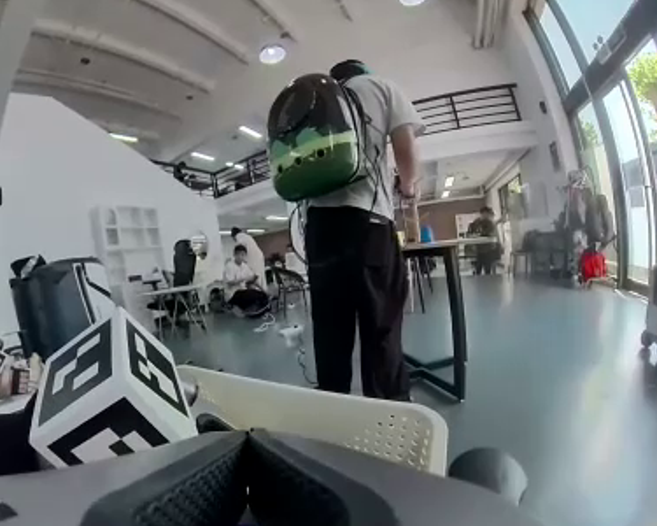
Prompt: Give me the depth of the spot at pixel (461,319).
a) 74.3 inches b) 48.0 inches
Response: b)

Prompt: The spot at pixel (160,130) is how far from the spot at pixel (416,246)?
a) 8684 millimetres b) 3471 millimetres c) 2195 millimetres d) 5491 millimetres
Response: a)

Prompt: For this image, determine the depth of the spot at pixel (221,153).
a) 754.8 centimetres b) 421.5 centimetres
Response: a)

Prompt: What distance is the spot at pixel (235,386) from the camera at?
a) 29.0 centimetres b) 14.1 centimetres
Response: a)

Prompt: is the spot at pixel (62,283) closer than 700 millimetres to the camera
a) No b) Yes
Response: a)

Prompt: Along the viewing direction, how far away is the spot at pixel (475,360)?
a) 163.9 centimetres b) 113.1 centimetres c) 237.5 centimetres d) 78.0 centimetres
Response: a)

